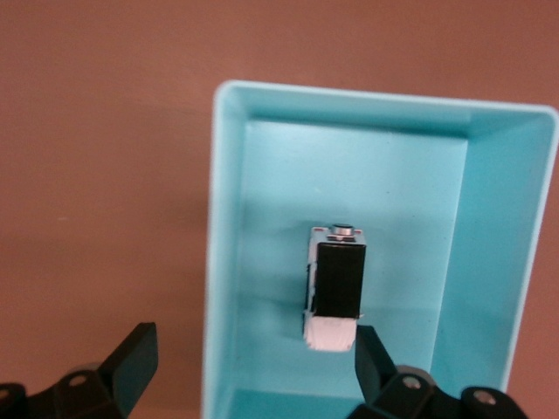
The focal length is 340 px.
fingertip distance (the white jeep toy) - 15 cm
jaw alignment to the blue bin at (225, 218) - 3 cm to the left, 4 cm up
